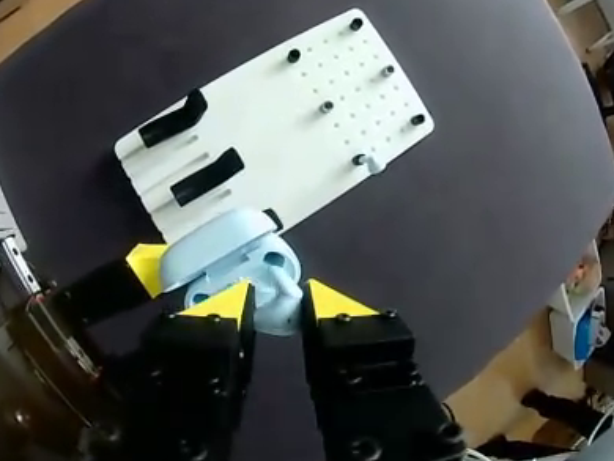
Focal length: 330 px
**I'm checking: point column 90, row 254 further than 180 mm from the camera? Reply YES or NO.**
YES.

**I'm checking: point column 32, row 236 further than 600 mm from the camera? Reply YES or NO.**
NO.

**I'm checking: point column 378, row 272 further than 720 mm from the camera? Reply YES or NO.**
NO.

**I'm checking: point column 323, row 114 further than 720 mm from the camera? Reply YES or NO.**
NO.

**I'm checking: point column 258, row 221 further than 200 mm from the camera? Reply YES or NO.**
NO.

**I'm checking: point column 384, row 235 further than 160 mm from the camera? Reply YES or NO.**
YES.

